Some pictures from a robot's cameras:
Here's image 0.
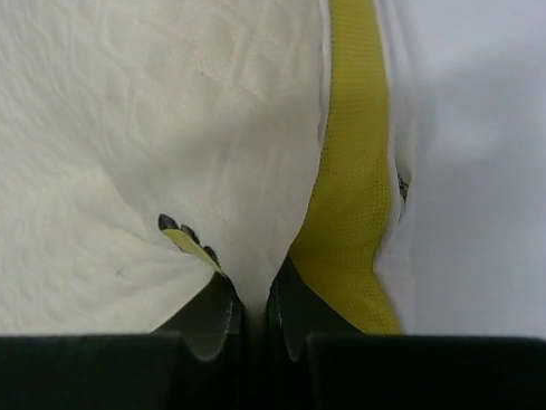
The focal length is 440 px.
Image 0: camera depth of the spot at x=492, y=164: 0.176 m
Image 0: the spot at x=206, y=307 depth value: 0.092 m
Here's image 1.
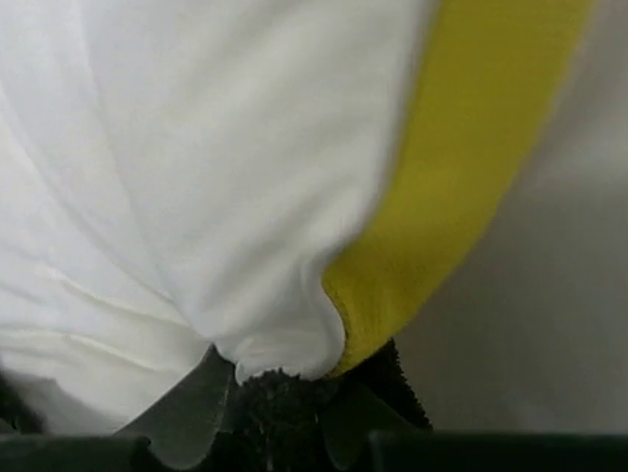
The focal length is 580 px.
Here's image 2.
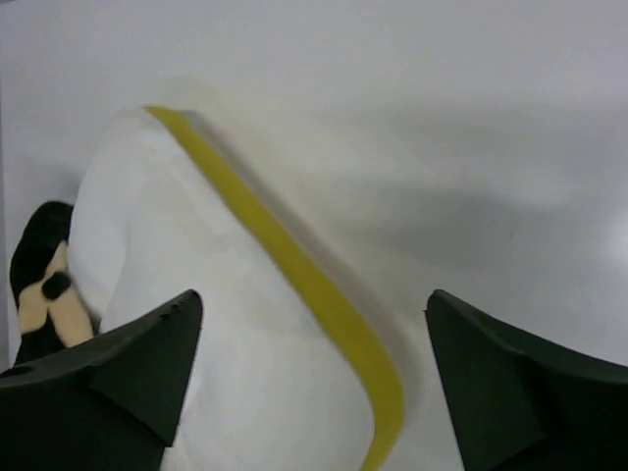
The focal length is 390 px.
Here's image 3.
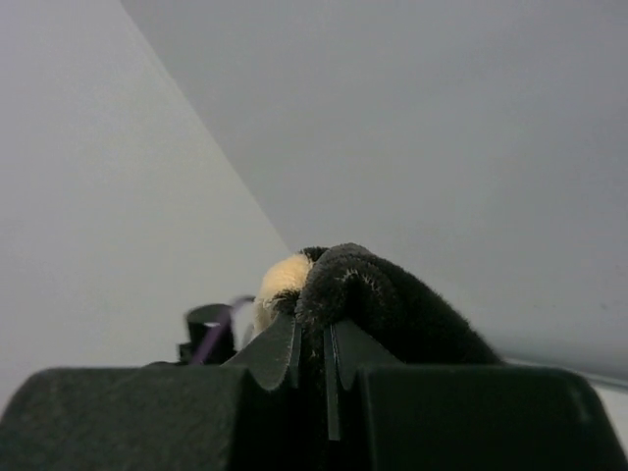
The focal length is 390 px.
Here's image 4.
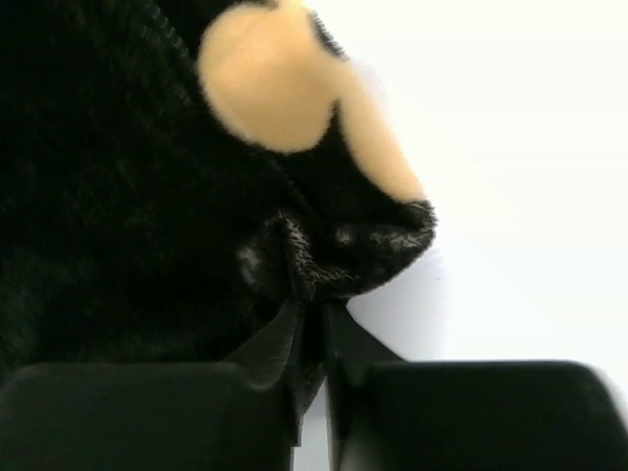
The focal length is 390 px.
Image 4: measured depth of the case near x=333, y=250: 0.129 m
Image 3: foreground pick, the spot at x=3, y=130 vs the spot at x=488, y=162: The spot at x=488, y=162
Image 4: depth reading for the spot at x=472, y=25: 0.119 m
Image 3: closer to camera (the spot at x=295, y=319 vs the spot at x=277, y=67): The spot at x=295, y=319
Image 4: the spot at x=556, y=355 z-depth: 0.156 m
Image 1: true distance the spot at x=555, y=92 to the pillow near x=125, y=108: 0.095 m
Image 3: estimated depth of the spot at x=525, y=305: 0.703 m
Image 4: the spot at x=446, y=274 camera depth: 0.149 m
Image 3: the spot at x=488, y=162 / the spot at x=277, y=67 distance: 0.418 m
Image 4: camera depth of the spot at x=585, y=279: 0.144 m
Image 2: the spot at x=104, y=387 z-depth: 0.080 m
